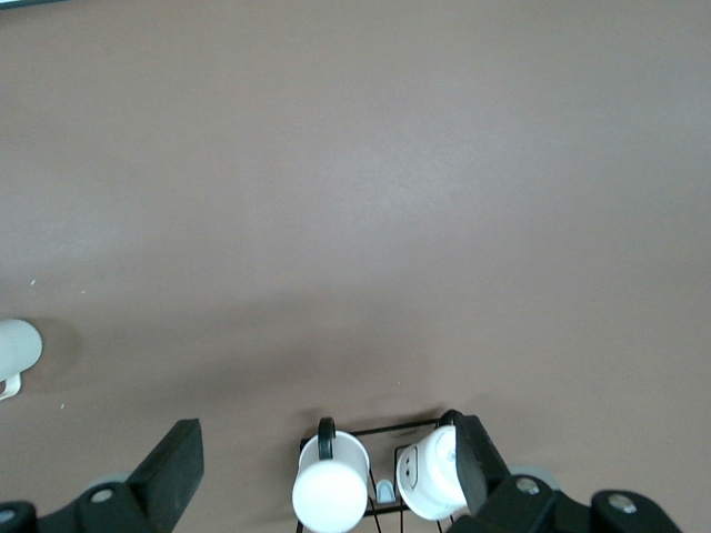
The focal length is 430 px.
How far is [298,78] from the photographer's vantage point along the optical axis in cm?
58.2

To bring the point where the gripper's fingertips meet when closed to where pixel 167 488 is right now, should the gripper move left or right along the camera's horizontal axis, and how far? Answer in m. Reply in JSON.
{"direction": "left", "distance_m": 0.044}

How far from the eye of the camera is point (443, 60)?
583mm

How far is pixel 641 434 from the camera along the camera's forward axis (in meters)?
0.649

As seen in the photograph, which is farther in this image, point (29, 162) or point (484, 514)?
point (29, 162)

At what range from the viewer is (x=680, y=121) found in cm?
59.8

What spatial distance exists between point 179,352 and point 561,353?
56.1 cm

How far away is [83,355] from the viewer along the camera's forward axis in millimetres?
620

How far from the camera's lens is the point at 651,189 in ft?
1.996

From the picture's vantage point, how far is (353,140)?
593 millimetres

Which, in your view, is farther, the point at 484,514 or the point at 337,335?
the point at 337,335

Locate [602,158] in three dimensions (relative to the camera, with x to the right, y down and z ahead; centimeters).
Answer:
(34.5, -15.5, 60.2)

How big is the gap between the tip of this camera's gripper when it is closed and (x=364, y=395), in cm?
48.8

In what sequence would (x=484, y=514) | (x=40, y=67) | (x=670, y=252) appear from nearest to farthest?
(x=484, y=514) < (x=40, y=67) < (x=670, y=252)

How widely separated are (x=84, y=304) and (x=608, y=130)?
78.3cm

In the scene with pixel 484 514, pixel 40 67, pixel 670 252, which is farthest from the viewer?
pixel 670 252

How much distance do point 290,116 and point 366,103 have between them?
0.344 ft

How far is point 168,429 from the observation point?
24.96 inches

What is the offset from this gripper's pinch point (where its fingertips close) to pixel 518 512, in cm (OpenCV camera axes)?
(4.6, -0.6, -7.0)

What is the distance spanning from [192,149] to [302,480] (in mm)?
454

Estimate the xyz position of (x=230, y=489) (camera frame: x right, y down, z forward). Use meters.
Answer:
(-0.194, 0.335, 0.646)

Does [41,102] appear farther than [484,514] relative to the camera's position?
Yes

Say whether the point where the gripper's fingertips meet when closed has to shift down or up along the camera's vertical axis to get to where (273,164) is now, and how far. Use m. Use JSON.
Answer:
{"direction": "up", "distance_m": 0.203}

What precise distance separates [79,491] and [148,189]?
18.35 inches

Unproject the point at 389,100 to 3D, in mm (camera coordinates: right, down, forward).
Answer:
(43, -230, 588)

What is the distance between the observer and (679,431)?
0.649 m

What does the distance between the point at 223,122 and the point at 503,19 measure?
0.406 metres
